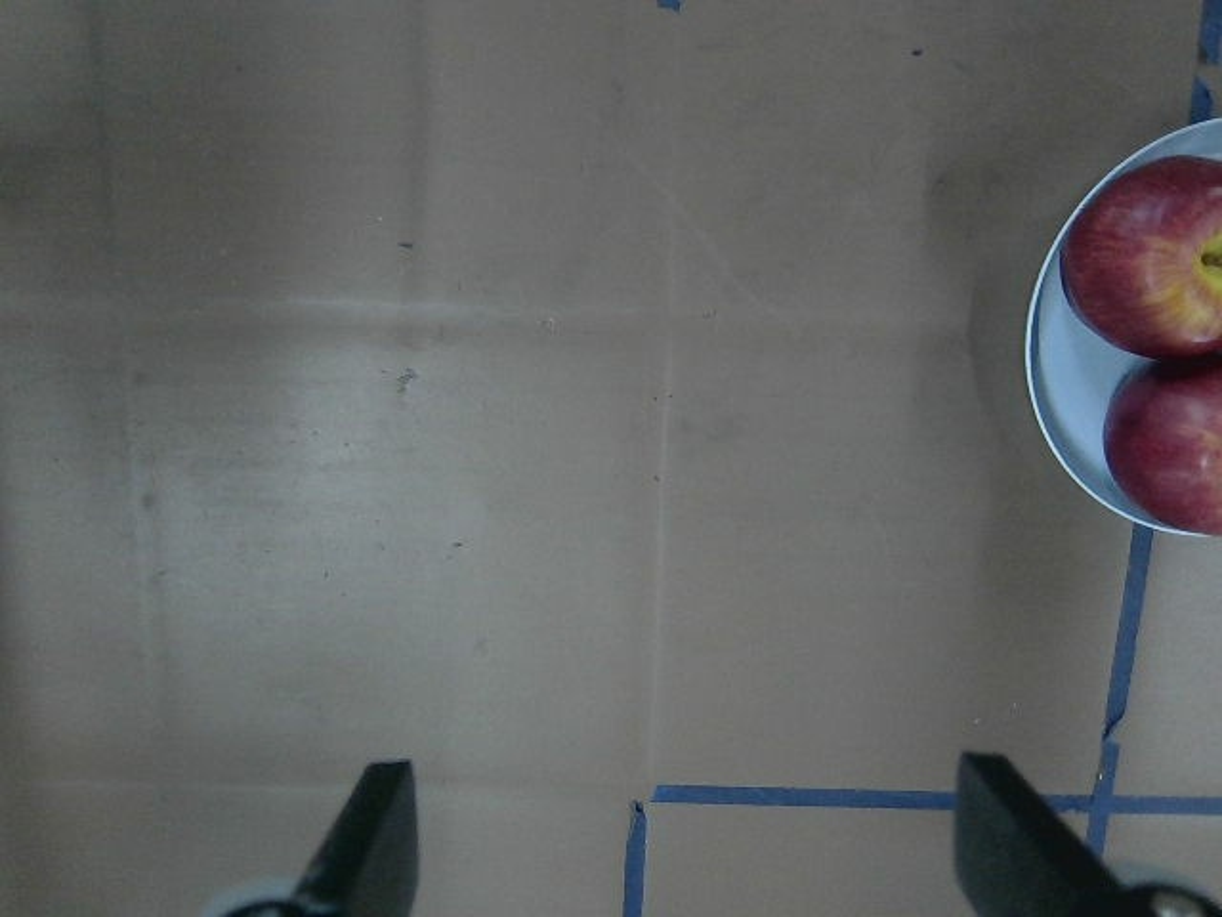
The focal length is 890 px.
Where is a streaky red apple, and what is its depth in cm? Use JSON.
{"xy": [1142, 243], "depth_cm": 32.7}
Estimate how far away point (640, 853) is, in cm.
45.2
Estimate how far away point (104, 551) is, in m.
0.420
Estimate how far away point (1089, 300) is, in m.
0.353
